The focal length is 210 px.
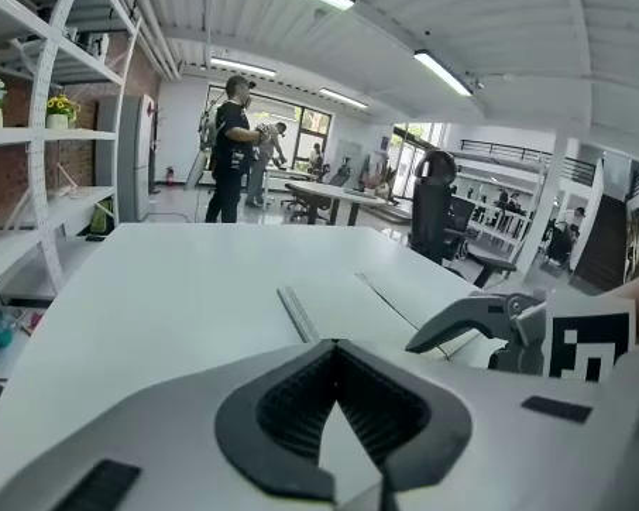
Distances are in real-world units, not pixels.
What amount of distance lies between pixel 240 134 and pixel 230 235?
1.482 metres

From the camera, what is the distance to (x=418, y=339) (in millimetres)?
208

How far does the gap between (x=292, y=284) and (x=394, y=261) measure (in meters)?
0.289

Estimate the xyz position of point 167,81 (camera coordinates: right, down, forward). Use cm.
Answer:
(-337.3, -368.1, 320.9)

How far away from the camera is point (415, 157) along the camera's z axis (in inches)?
177.30

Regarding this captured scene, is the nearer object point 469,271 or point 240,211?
point 469,271

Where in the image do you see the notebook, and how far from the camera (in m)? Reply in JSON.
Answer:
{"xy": [344, 291], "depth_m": 0.361}

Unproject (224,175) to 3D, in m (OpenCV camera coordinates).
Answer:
(-0.854, -0.704, 1.753)

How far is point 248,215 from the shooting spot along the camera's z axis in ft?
11.209

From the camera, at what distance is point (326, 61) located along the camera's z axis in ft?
9.438

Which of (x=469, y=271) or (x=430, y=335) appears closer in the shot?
(x=430, y=335)

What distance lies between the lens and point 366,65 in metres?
2.744

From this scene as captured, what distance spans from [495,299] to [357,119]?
19.075 feet

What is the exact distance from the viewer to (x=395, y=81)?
300.3 cm

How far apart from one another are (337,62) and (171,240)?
13.561ft

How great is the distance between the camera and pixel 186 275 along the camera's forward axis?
1.037ft

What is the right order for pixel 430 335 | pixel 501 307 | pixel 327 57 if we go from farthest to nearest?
pixel 327 57
pixel 430 335
pixel 501 307

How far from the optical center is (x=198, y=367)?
184 mm
